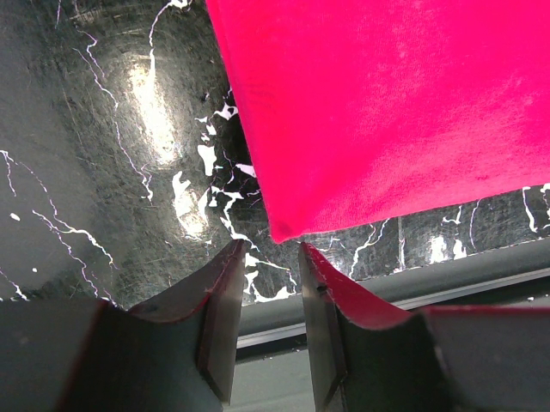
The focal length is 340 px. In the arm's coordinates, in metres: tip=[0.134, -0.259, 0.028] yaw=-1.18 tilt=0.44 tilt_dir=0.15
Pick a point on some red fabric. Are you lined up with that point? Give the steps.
Red fabric: pixel (384, 109)
Where the gripper would land: (268, 230)
Error right in the picture ≈ 0.046 m
Error up in the picture ≈ 0.061 m
Picture right, in the arm's axes = (cos(yaw), sin(yaw)) = (cos(-1.18), sin(-1.18)) = (0.381, -0.925)
Picture up, in the arm's axes = (-sin(yaw), cos(yaw)) = (0.925, 0.381)
Move = error right · picture right + error up · picture up = 0.046 · (0.381, -0.925) + 0.061 · (0.925, 0.381) = (0.074, -0.019) m
Goal = tip + move = (0.134, -0.259) + (0.074, -0.019) = (0.208, -0.278) m
Distance to move = √(0.074² + (-0.019)²) = 0.076 m
Lined up (within 0.02 m)? 0.076 ≥ 0.02, so no
